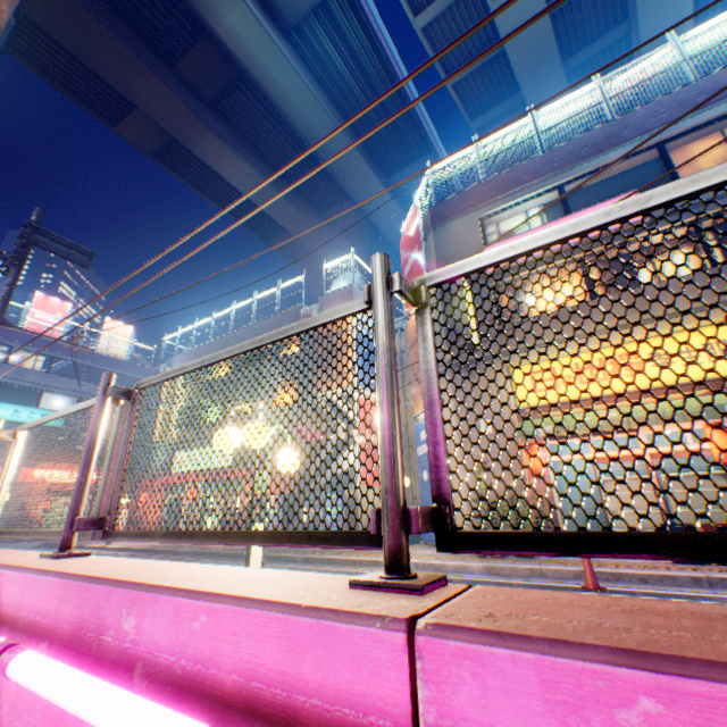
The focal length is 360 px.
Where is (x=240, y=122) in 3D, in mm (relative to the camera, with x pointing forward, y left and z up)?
(24656, 8360, 16373)

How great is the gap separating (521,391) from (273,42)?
2178 cm

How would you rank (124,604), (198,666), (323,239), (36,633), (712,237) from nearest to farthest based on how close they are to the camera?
(198,666)
(124,604)
(36,633)
(712,237)
(323,239)

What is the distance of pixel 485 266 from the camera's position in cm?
155

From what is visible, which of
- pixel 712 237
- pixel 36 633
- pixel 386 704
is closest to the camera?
pixel 386 704

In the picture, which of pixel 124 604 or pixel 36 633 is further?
pixel 36 633

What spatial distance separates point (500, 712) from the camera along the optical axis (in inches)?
27.2

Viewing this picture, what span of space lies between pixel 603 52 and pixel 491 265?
28.5 metres

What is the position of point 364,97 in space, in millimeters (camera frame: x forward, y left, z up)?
(23484, -37, 17210)

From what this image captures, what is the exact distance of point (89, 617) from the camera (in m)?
1.51

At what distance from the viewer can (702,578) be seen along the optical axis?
21.3ft

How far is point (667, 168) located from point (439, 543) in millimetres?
14308

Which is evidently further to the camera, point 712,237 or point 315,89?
point 315,89

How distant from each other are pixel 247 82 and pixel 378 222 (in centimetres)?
1340

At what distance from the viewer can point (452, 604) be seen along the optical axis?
3.13 ft

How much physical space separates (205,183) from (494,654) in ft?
114

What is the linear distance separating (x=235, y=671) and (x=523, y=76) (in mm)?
26785

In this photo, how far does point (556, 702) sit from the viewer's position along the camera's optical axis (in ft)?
2.14

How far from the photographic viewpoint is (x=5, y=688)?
1701mm

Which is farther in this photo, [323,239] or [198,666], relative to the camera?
[323,239]

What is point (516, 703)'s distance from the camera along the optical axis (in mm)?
681

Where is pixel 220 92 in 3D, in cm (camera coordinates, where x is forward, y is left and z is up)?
(2255, 884, 1680)

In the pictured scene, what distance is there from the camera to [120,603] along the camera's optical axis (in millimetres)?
1419
